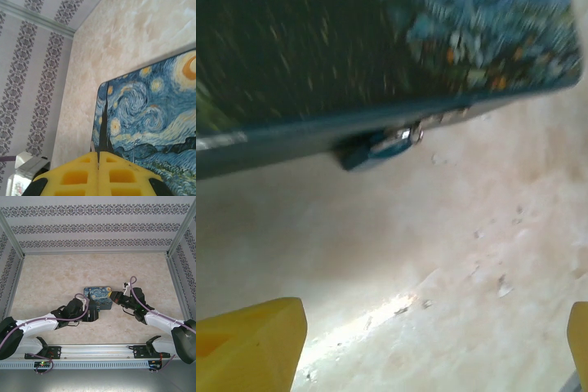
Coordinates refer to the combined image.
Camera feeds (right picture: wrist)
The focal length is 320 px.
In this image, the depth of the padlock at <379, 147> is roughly 13 cm.
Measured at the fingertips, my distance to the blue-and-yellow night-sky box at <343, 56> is 7 cm.
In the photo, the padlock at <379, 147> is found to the left of the gripper.
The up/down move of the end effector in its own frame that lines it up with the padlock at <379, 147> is 3 cm up.
